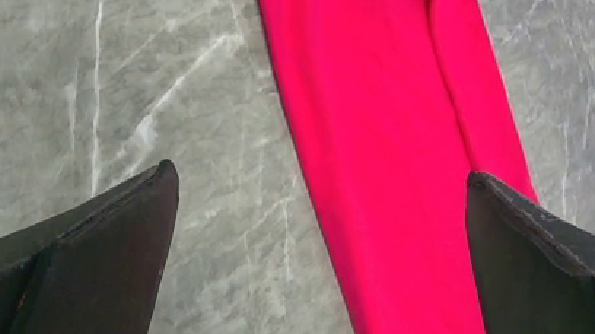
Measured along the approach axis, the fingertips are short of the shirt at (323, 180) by 13 cm.
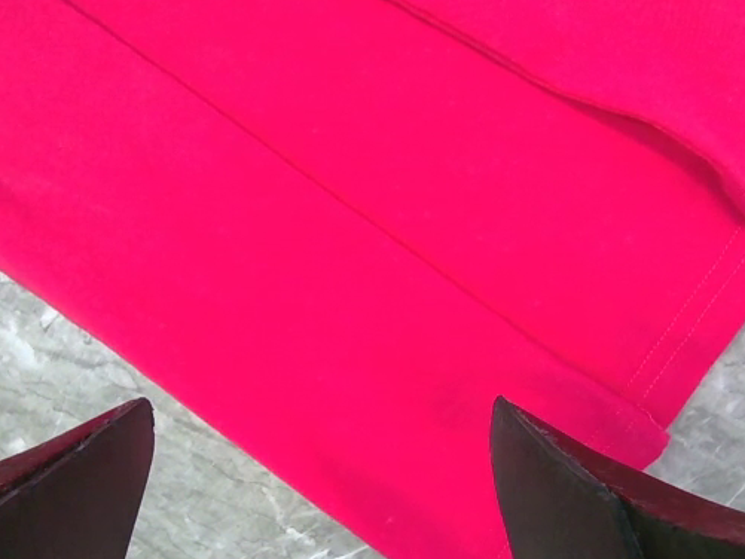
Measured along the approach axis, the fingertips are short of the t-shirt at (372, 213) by 11 cm.
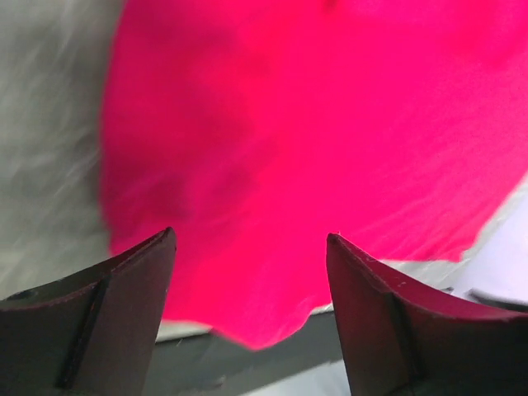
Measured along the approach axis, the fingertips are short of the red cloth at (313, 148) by 8 cm.
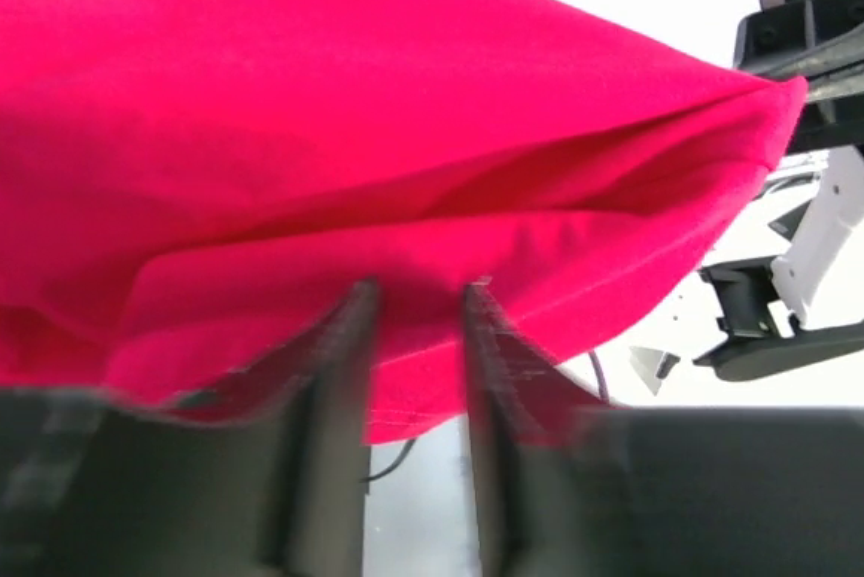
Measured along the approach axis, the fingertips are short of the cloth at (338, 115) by 4 cm.
